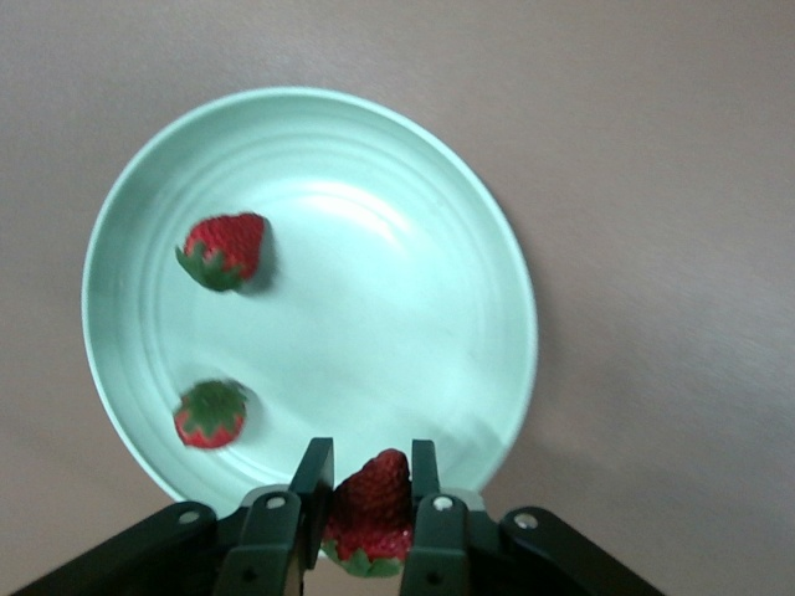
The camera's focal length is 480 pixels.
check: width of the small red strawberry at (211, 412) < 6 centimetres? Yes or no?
yes
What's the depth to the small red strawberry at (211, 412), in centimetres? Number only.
21.3
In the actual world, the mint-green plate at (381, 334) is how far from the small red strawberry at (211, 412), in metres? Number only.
0.083
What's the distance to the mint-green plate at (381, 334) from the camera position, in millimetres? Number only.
215
